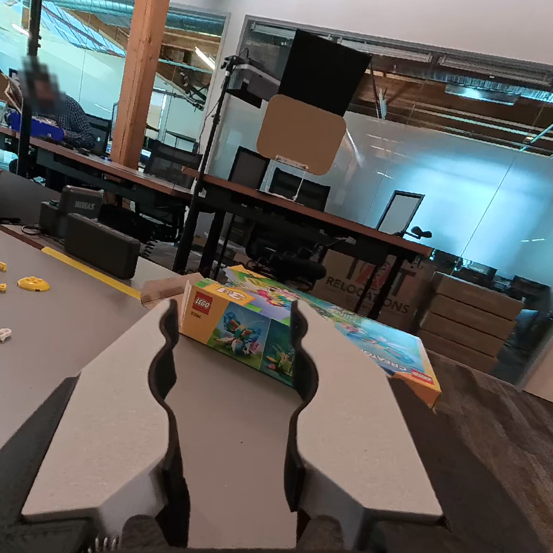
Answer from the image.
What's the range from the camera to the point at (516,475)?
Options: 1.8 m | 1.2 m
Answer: 1.8 m
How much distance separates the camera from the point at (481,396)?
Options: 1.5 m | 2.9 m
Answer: 2.9 m
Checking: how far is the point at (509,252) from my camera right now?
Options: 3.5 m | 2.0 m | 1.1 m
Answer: 3.5 m
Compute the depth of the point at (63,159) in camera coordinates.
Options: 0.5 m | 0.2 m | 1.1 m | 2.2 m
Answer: 2.2 m
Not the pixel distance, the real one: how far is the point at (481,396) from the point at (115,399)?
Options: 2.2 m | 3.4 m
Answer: 3.4 m
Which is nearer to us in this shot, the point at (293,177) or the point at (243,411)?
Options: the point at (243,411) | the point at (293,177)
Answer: the point at (243,411)
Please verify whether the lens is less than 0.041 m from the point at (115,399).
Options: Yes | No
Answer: No
